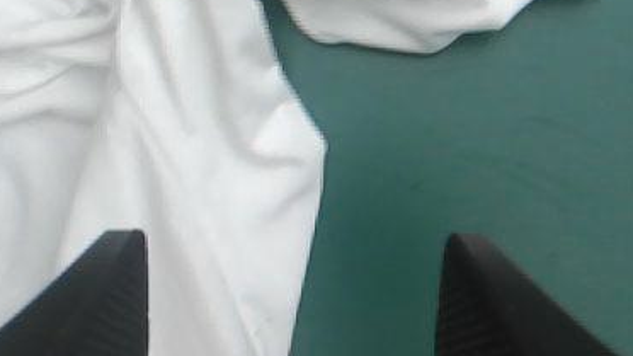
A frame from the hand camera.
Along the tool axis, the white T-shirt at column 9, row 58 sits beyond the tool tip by 164 mm.
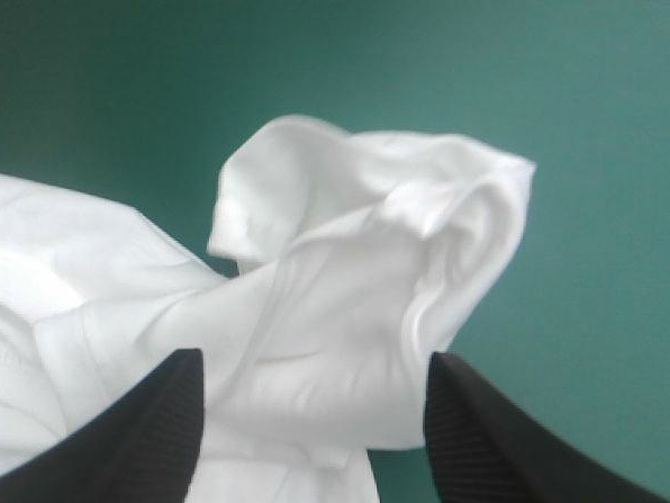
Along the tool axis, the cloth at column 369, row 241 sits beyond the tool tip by 105 mm.
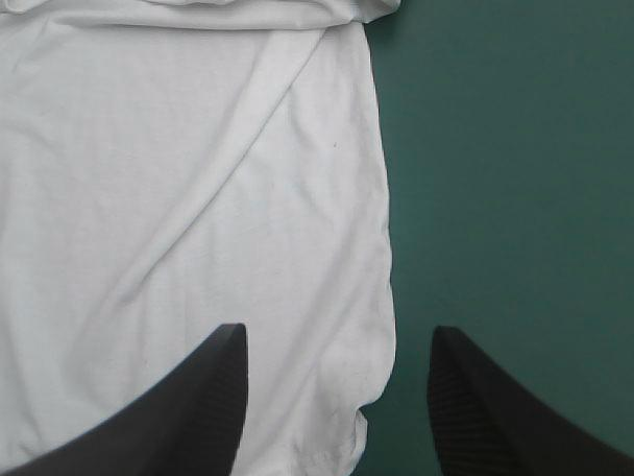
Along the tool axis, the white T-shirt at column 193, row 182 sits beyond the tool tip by 257 mm.
